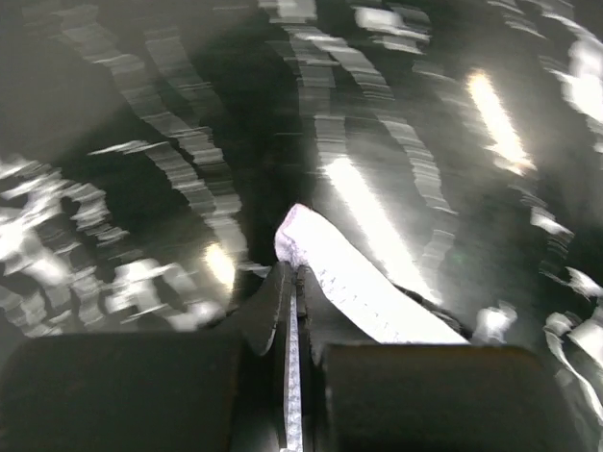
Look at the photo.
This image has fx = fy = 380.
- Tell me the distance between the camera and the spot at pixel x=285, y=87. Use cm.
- 13.8 cm or so.
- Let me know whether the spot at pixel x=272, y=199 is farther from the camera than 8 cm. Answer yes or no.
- Yes
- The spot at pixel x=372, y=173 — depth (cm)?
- Maybe 14.5 cm.
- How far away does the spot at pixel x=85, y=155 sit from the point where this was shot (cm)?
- Around 14.0 cm.
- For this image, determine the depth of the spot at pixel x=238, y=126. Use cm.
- It's about 14.0 cm away.
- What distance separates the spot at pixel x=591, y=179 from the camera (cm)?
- Approximately 14.9 cm.
